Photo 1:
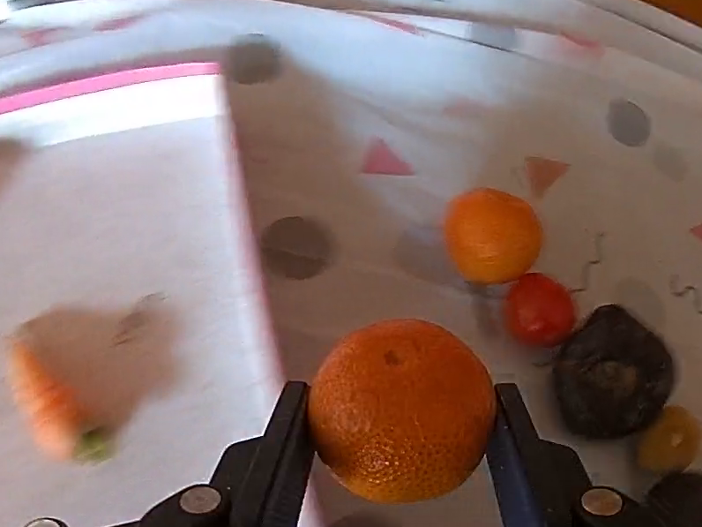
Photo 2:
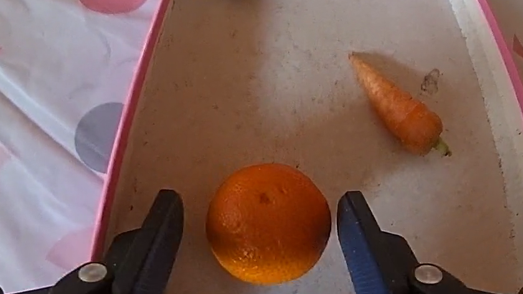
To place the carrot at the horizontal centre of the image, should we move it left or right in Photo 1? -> Right.
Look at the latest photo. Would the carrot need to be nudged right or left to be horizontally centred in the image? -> Left.
